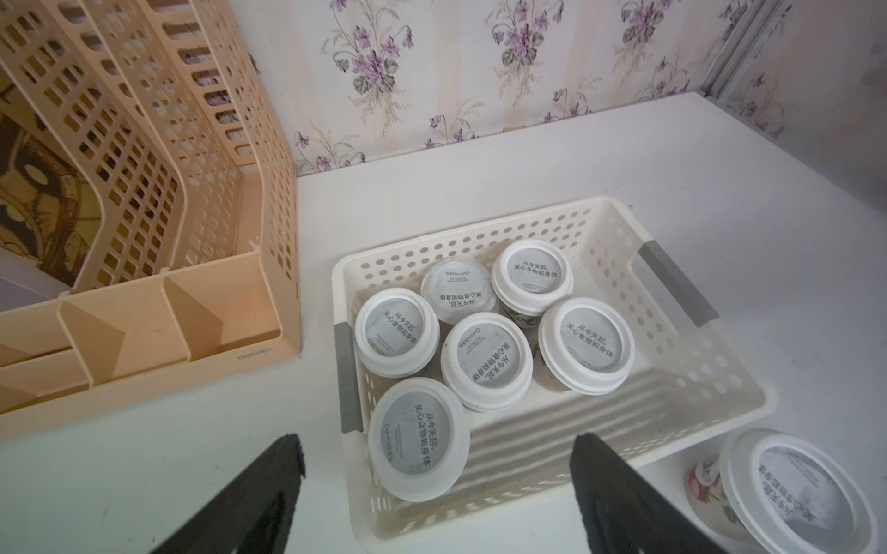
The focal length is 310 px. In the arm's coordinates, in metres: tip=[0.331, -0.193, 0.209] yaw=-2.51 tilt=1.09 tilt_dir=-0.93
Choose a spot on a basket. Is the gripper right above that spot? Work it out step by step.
Basket: pixel (691, 393)
Going straight down, the gripper lands at: (443, 481)
Gap right in the picture ~ 0.215 m
Gap up in the picture ~ 0.062 m
Picture right, in the arm's axes = (cos(yaw), sin(yaw)) = (cos(-2.51), sin(-2.51)) = (-0.807, -0.590)
Picture up, in the arm's axes = (-sin(yaw), cos(yaw)) = (0.590, -0.807)
Move = gap right * picture right + gap up * picture up = 0.215 * (-0.807, -0.590) + 0.062 * (0.590, -0.807) = (-0.137, -0.177) m
New position = tip + move = (0.331, -0.193) + (-0.137, -0.177) = (0.194, -0.370) m
Length of the move = sqrt((-0.137)**2 + (-0.177)**2) = 0.224 m
Lined up (within 0.02 m)? 0.224 >= 0.02, so no
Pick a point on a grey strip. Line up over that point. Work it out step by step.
Grey strip: pixel (660, 262)
Going straight down, the gripper lands at: (443, 481)
Gap right in the picture ~ 0.195 m
Gap up in the picture ~ 0.152 m
Picture right, in the arm's axes = (cos(yaw), sin(yaw)) = (cos(-2.51), sin(-2.51)) = (-0.807, -0.590)
Picture up, in the arm's axes = (-sin(yaw), cos(yaw)) = (0.590, -0.807)
Move = gap right * picture right + gap up * picture up = 0.195 * (-0.807, -0.590) + 0.152 * (0.590, -0.807) = (-0.068, -0.238) m
New position = tip + move = (0.331, -0.193) + (-0.068, -0.238) = (0.263, -0.431) m
Length of the move = sqrt((-0.068)**2 + (-0.238)**2) = 0.248 m
Already lined up (within 0.02 m)? 0.248 >= 0.02, so no
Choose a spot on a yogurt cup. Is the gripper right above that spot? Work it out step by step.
Yogurt cup: pixel (485, 354)
Going straight down, the gripper lands at: (443, 481)
Gap right in the picture ~ 0.034 m
Gap up in the picture ~ 0.079 m
Picture right, in the arm's axes = (cos(yaw), sin(yaw)) = (cos(-2.51), sin(-2.51)) = (-0.807, -0.590)
Picture up, in the arm's axes = (-sin(yaw), cos(yaw)) = (0.590, -0.807)
Move = gap right * picture right + gap up * picture up = 0.034 * (-0.807, -0.590) + 0.079 * (0.590, -0.807) = (0.019, -0.084) m
New position = tip + move = (0.331, -0.193) + (0.019, -0.084) = (0.350, -0.277) m
Length of the move = sqrt(0.019**2 + (-0.084)**2) = 0.086 m
Lined up (within 0.02 m)? 0.086 >= 0.02, so no
